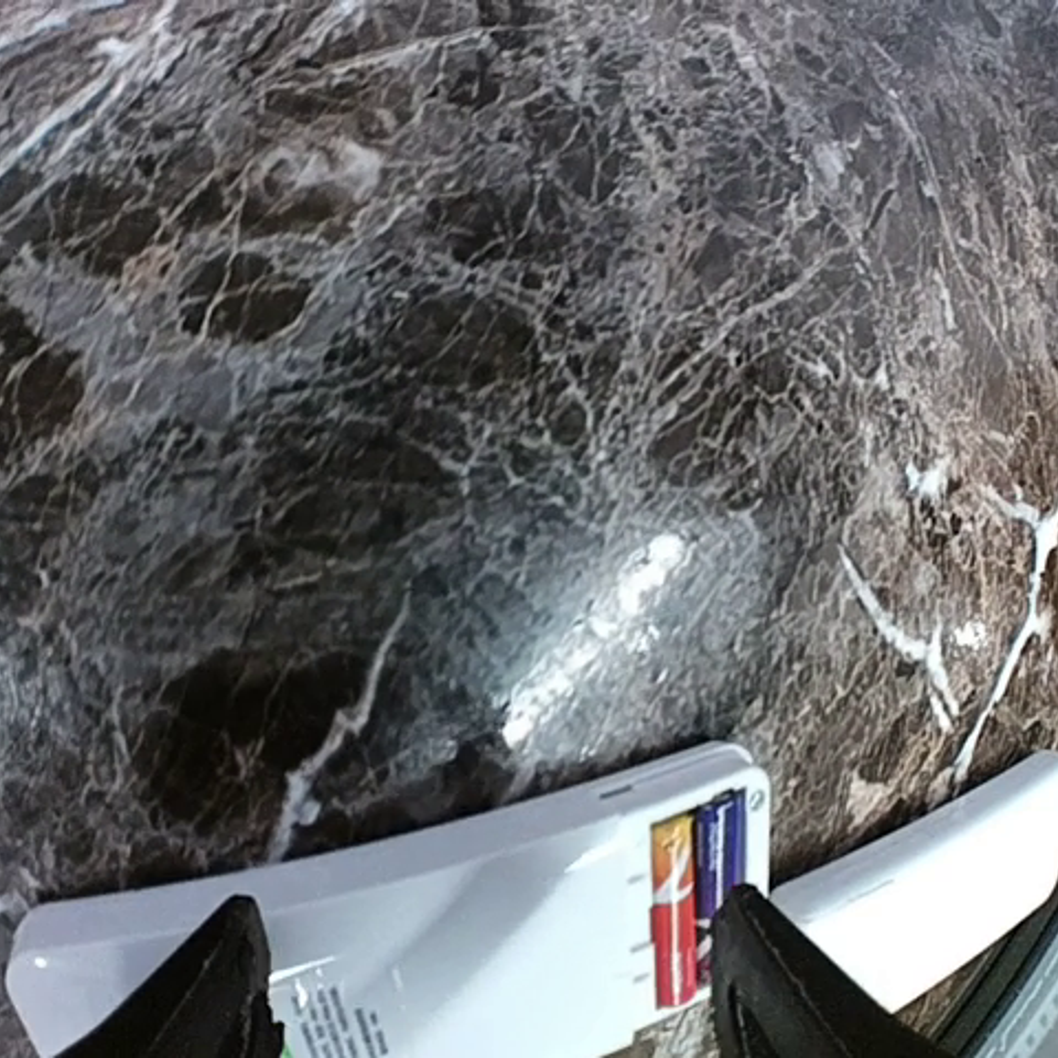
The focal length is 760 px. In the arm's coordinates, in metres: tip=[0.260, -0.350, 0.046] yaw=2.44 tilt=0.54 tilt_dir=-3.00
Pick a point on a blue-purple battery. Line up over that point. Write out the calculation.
Blue-purple battery: pixel (721, 816)
Going straight down, the gripper lands at: (456, 885)
Gap right in the picture ≈ 0.050 m
Gap up in the picture ≈ 0.001 m
Picture right, in the arm's axes = (cos(yaw), sin(yaw)) = (cos(2.44), sin(2.44)) = (-0.764, 0.645)
Picture up, in the arm's axes = (-sin(yaw), cos(yaw)) = (-0.645, -0.764)
Move = gap right × picture right + gap up × picture up = 0.050 × (-0.764, 0.645) + 0.001 × (-0.645, -0.764) = (-0.039, 0.031) m
New position = tip + move = (0.260, -0.350) + (-0.039, 0.031) = (0.221, -0.319) m
Length of the move = √((-0.039)² + 0.031²) = 0.050 m
Lined up before moving (within 0.02 m)? 0.050 ≥ 0.02, so no
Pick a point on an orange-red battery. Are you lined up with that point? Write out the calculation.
Orange-red battery: pixel (673, 838)
Going straight down, the gripper lands at: (456, 885)
Gap right in the picture ≈ 0.040 m
Gap up in the picture ≈ 0.000 m
Picture right, in the arm's axes = (cos(yaw), sin(yaw)) = (cos(2.44), sin(2.44)) = (-0.764, 0.645)
Picture up, in the arm's axes = (-sin(yaw), cos(yaw)) = (-0.645, -0.764)
Move = gap right × picture right + gap up × picture up = 0.040 × (-0.764, 0.645) + 0.000 × (-0.645, -0.764) = (-0.031, 0.026) m
New position = tip + move = (0.260, -0.350) + (-0.031, 0.026) = (0.229, -0.324) m
Length of the move = √((-0.031)² + 0.026²) = 0.040 m
Lined up (within 0.02 m)? 0.040 ≥ 0.02, so no
